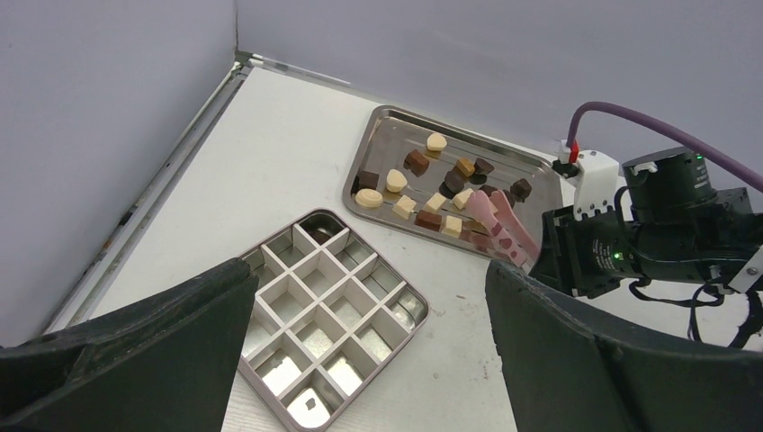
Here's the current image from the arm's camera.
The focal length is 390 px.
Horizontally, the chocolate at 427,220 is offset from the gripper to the right.
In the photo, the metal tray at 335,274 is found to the left of the gripper.
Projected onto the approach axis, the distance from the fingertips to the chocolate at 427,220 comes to 10.5 in.
